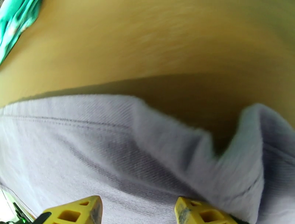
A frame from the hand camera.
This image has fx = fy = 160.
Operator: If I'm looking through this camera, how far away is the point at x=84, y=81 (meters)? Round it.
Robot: about 0.10 m
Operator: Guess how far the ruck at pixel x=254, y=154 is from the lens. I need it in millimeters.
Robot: about 65 mm
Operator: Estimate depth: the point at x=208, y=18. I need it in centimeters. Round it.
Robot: about 6 cm
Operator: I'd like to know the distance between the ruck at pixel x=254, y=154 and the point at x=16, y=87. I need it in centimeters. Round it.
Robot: about 25 cm
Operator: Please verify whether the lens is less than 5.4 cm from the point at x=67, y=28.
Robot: nope
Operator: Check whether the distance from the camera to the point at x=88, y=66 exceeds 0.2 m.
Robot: nope
